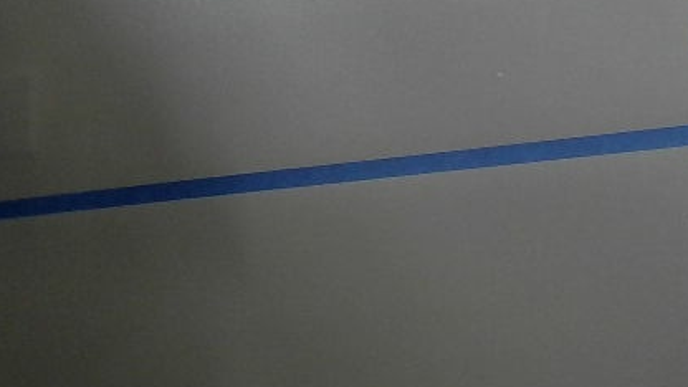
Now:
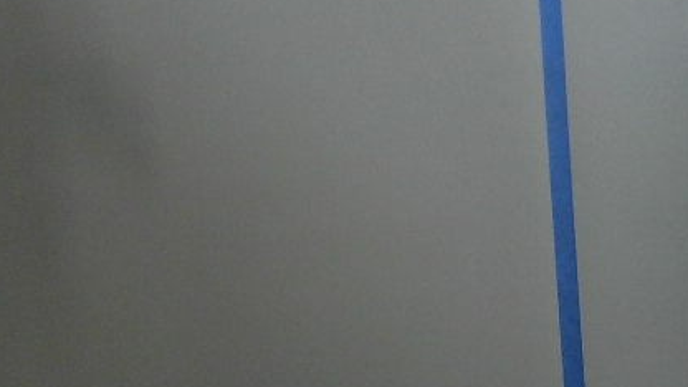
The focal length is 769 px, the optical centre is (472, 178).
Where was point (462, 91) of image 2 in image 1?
[663, 351]
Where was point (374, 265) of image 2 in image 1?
out of view
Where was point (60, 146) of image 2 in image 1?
out of view
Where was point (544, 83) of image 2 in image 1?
out of view
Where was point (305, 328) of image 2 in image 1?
out of view
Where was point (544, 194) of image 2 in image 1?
out of view
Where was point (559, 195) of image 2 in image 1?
out of view
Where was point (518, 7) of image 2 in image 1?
out of view
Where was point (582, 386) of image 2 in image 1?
out of view
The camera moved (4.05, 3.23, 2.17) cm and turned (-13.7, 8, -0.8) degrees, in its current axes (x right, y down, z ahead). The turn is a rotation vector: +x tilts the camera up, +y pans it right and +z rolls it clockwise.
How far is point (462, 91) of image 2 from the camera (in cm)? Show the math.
In image 1: (663, 351)
Lens distortion: small
With the camera's turn undone = (663, 351) rotated by (13.7, -8, 0.8) degrees = (547, 164)
Shift in x = 547 - 462 = 85 px
Pixels from centre = 547 - 472 = 75 px
Depth = (focal length * move right - pixels from centre * move ahead) / shift = (769 * 4.05 - 75 * 2.17) / 85 = (3114.45 - 162.75) / 85 = 2951.7 / 85 = 34.7 cm
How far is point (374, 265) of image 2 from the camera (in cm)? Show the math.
In image 1: out of view, so can't triangulate
Estimated depth ~ 35.2 cm
